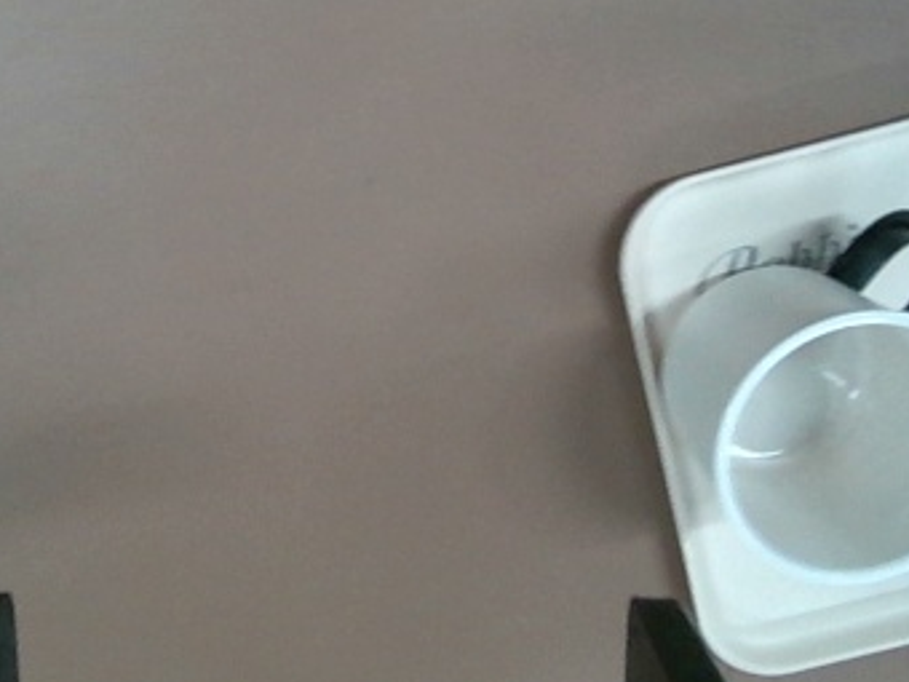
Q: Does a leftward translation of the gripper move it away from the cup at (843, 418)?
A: Yes
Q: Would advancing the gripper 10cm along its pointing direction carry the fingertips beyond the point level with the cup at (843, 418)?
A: No
